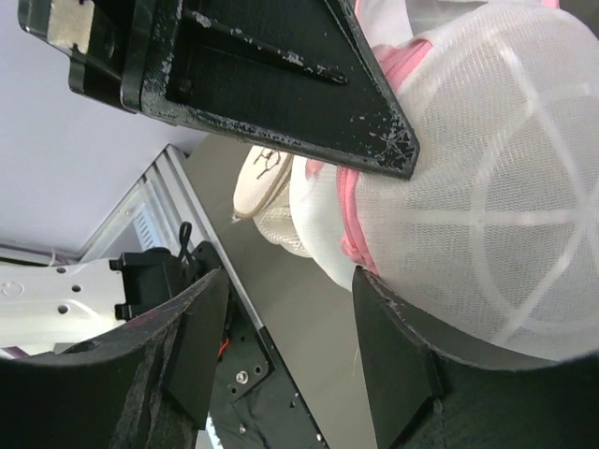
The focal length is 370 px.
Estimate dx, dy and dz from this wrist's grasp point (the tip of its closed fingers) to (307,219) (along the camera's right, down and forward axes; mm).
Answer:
(7, -24, 8)

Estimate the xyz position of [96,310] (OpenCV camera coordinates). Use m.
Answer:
(-0.165, 0.067, 0.296)

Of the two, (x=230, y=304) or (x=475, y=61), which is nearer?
(x=475, y=61)

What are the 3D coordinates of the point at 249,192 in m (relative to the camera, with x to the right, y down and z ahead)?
(-0.056, -0.040, 0.413)

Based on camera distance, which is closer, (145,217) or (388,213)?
(388,213)

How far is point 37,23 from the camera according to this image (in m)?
0.07

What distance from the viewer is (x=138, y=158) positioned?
1.975ft

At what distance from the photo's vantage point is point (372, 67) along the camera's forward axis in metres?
0.11

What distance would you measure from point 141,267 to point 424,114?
0.989 ft

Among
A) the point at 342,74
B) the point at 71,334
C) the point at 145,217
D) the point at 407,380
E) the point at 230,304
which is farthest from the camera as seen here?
the point at 145,217

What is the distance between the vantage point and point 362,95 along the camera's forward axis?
108 millimetres

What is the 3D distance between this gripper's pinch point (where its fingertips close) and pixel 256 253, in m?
0.31

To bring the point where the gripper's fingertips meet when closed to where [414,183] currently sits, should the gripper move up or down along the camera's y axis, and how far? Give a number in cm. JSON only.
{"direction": "up", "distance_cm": 3.4}

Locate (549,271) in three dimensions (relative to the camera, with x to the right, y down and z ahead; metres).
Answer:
(0.084, 0.015, 0.121)

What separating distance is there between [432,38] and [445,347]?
0.302ft

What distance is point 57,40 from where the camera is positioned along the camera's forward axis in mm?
66

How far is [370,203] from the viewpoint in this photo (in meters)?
0.12

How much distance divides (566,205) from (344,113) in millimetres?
79

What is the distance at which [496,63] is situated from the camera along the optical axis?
11.1 cm

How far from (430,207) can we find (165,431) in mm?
95

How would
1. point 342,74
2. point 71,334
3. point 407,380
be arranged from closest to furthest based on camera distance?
point 407,380, point 342,74, point 71,334

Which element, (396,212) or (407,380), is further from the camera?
(396,212)

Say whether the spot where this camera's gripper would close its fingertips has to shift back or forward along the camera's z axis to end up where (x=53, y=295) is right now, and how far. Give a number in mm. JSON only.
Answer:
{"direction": "forward", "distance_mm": 135}

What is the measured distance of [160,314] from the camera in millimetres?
95

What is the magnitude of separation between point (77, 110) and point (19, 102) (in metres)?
0.06

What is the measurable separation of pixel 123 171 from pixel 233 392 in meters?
0.40

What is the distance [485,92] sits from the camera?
11.1cm
